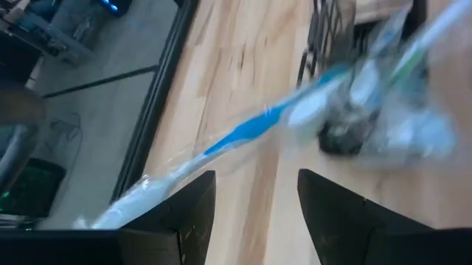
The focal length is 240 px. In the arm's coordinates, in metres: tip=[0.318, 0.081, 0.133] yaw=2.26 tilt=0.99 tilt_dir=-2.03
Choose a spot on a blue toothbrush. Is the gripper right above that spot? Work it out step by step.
Blue toothbrush: pixel (243, 136)
Spot straight below the gripper: (333, 222)
Gap right in the image ~ -0.011 m
Gap up in the image ~ 0.027 m
Image right, in the arm's axes = (cos(yaw), sin(yaw)) = (cos(2.26), sin(2.26)) = (-0.636, 0.772)
Image up, in the arm's axes = (-sin(yaw), cos(yaw)) = (-0.772, -0.636)
Move = gap right * image right + gap up * image up = -0.011 * (-0.636, 0.772) + 0.027 * (-0.772, -0.636) = (-0.014, -0.026) m
New position = tip + move = (0.318, 0.081) + (-0.014, -0.026) = (0.304, 0.055) m
Length of the move = sqrt((-0.014)**2 + (-0.026)**2) = 0.030 m
Lined up (within 0.02 m)? 0.030 >= 0.02, so no
